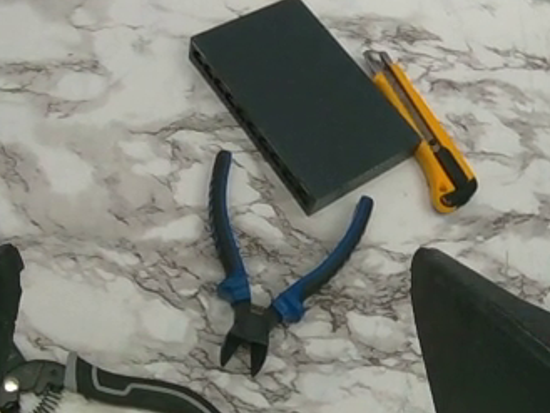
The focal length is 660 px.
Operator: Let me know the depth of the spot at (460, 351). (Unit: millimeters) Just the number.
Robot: 121
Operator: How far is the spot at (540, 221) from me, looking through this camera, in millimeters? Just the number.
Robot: 492
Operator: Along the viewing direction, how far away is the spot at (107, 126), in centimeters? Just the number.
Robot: 46.3
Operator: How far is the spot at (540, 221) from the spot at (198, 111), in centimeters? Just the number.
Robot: 26.6
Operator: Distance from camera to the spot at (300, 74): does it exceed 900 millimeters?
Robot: no
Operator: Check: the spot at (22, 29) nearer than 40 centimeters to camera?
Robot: no
